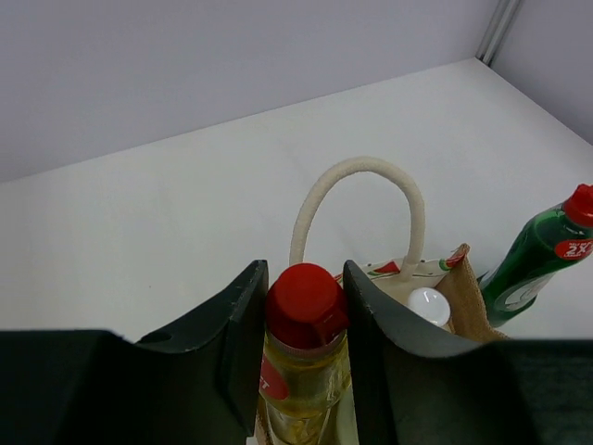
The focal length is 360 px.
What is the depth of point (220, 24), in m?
0.49
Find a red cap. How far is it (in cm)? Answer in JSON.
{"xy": [306, 301], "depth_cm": 12.4}
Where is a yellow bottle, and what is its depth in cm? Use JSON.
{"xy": [306, 365], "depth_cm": 13.7}
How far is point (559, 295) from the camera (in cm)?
44.5
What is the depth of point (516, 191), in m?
0.54
